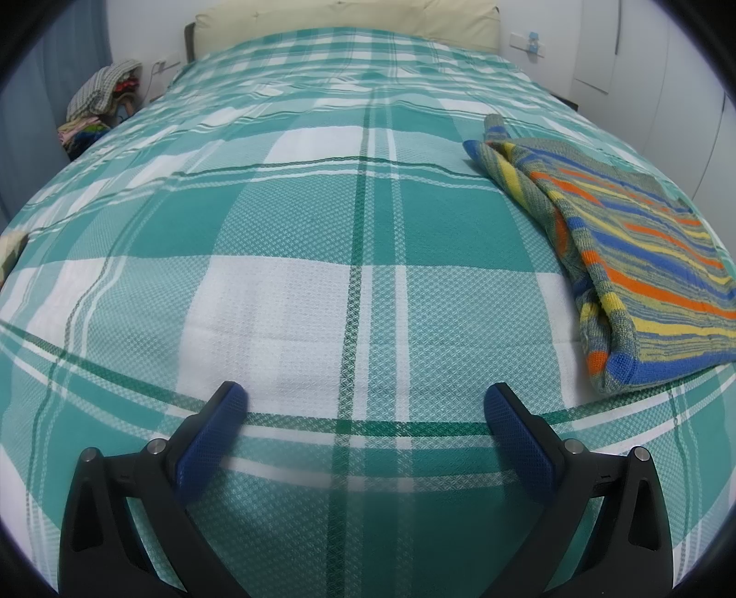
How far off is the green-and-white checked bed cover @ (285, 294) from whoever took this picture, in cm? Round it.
About 12 cm from the camera.

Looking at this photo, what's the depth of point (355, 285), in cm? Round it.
The depth is 12 cm.

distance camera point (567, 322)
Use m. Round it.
0.11 m or so.

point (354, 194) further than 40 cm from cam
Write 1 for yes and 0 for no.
0

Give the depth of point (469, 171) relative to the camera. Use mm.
It's about 181 mm away.

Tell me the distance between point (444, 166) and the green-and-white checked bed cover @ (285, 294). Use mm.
Roughly 151 mm.

